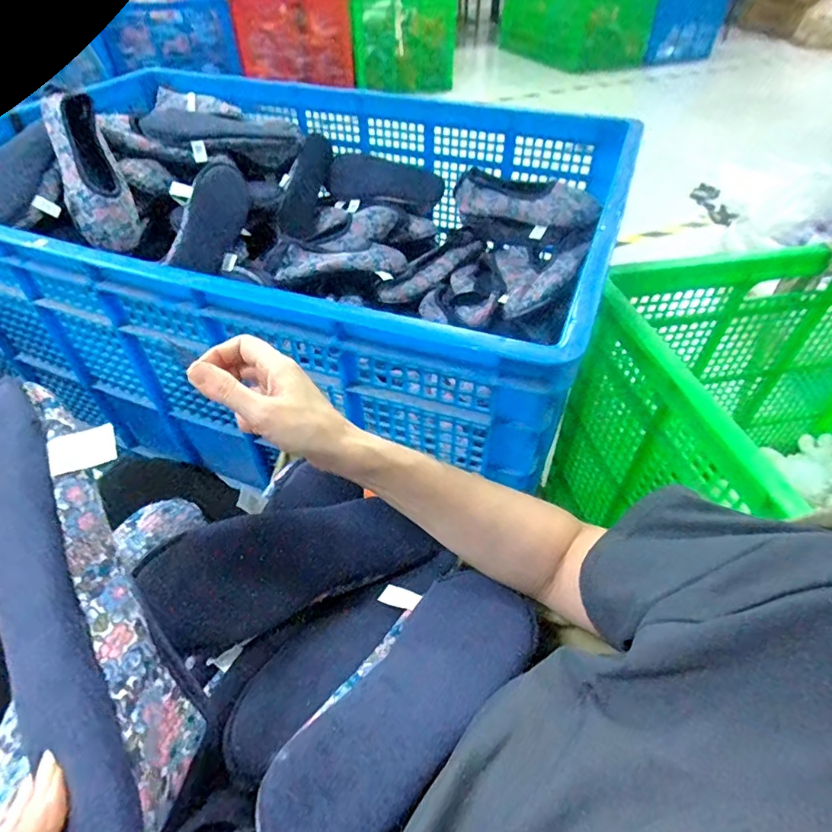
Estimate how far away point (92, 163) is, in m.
0.794
